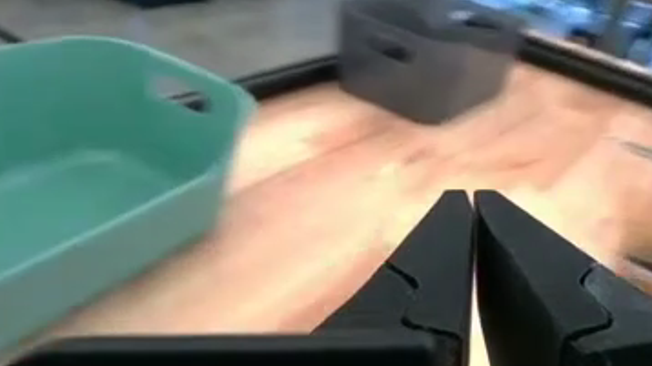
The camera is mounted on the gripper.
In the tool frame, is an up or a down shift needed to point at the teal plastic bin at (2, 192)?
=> down
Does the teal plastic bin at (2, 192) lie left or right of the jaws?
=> left
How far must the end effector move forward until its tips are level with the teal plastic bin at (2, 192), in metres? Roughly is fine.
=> 0.20
